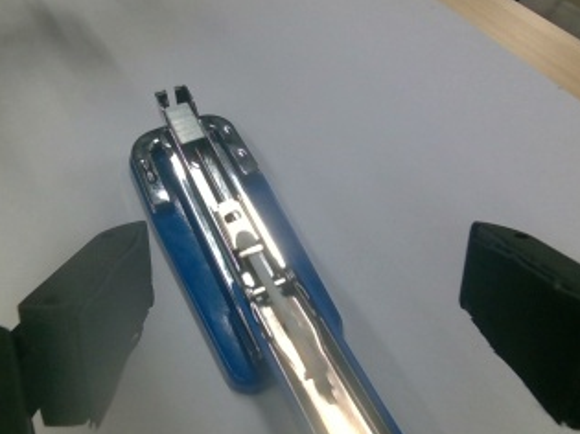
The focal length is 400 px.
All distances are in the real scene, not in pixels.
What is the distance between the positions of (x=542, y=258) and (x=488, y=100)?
0.206 meters

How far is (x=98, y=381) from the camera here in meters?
0.066

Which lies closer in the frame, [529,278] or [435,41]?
[529,278]

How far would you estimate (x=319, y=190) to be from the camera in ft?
0.670

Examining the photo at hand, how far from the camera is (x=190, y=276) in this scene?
161 millimetres

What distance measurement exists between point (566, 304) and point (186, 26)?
0.931ft

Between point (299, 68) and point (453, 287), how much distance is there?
164 millimetres

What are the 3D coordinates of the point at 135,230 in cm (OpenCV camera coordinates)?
(-3.4, 0.3, 8.7)

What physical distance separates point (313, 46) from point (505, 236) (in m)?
0.225

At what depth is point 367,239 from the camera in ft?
0.623

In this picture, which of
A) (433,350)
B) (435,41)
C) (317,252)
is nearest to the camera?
(433,350)

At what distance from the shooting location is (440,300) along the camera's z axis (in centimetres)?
17.5

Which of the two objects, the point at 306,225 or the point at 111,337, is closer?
the point at 111,337

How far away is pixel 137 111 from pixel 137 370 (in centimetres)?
14.7

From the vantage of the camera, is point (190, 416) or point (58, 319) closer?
point (58, 319)

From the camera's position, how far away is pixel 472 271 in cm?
9.2

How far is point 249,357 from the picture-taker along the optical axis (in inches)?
5.61

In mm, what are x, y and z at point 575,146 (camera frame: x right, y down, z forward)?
(162, -40, 234)

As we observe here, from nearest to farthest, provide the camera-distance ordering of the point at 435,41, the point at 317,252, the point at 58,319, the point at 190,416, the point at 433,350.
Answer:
the point at 58,319 < the point at 190,416 < the point at 433,350 < the point at 317,252 < the point at 435,41

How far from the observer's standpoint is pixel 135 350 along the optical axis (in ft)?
0.502

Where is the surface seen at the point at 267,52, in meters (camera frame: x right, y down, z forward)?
(-0.015, -0.110, 0.267)

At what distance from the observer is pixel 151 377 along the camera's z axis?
148 millimetres

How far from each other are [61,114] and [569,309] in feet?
0.806
